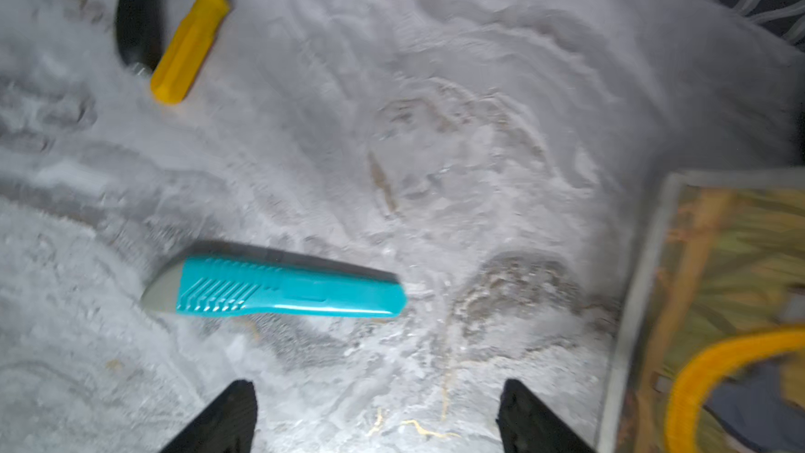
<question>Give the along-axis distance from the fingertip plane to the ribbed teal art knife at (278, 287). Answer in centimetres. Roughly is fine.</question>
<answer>9 centimetres from the fingertips.</answer>
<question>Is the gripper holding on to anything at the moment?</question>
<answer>No, the gripper's fingers are open with nothing between them.</answer>
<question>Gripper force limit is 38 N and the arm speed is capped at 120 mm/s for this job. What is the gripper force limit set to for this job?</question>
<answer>38 N</answer>
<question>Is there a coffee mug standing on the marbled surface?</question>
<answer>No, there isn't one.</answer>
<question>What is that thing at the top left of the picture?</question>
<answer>It looks like part of a tool with yellow and black handles.</answer>
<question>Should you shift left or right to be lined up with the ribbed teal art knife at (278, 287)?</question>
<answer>My answer: left.</answer>
